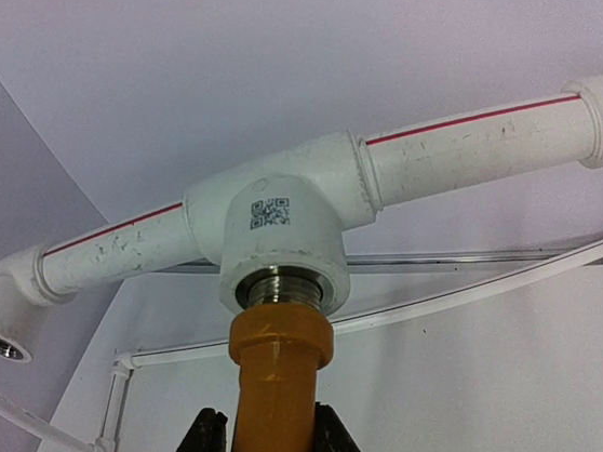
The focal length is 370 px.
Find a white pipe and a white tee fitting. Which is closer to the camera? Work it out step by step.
White pipe: pixel (521, 278), depth: about 44.3 cm
White tee fitting: pixel (283, 230), depth: about 10.1 cm
Depths: 10.1 < 44.3
Closer: white tee fitting
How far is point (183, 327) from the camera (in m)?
0.647
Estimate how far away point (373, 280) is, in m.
0.563
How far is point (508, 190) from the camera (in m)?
0.434
